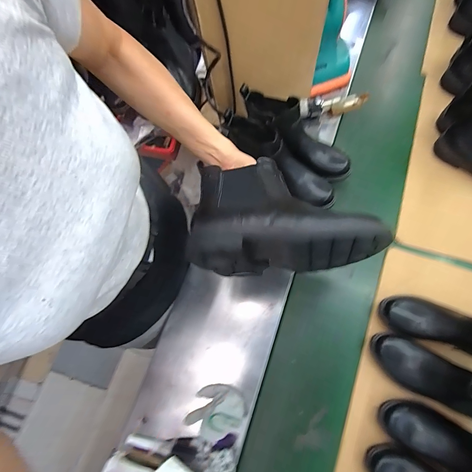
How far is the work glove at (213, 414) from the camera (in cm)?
50.0
